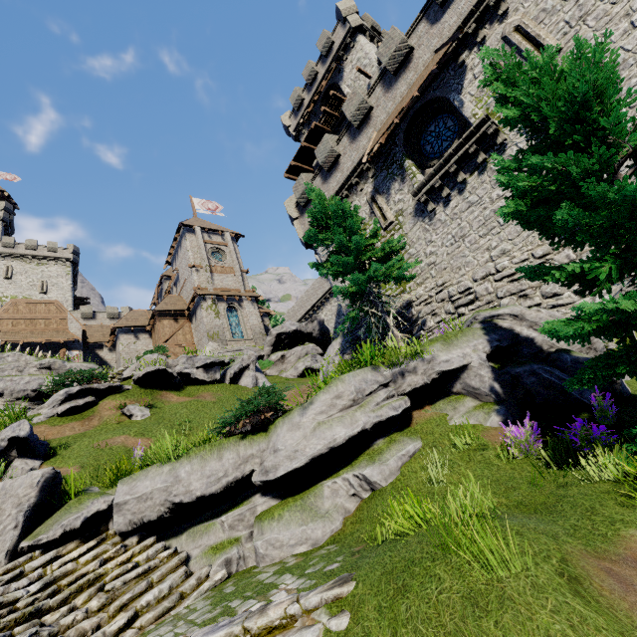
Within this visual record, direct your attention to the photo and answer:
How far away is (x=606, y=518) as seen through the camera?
11.7ft

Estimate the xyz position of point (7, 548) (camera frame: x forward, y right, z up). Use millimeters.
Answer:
(6414, -6264, -4640)

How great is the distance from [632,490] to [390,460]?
3.61 meters

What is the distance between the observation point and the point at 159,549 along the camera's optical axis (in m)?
6.71

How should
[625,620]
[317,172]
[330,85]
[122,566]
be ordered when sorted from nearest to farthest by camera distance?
1. [625,620]
2. [122,566]
3. [317,172]
4. [330,85]

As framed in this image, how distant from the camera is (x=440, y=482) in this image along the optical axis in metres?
5.67

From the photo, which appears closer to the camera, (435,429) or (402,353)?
(435,429)

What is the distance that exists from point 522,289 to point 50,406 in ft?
63.5

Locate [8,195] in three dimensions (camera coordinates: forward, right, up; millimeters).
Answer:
(54219, -52779, 20925)

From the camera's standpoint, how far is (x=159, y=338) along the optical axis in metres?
29.4

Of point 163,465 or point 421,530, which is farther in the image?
point 163,465

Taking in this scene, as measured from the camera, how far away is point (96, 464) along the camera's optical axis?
10.1 m

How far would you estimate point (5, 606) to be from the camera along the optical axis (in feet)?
17.3

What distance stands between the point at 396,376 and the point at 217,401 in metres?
11.2

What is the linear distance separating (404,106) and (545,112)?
41.6 ft

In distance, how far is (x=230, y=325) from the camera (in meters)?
31.1

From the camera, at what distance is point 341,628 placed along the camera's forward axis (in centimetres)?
318

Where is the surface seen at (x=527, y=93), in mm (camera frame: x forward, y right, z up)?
(4969, 3253, 3517)

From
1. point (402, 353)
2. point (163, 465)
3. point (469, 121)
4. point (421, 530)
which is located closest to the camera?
point (421, 530)

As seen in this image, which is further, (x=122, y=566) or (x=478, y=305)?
(x=478, y=305)

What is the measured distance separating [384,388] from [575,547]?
4.96 meters

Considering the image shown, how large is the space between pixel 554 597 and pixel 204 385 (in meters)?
18.1

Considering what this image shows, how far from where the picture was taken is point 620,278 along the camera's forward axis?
14.6 ft
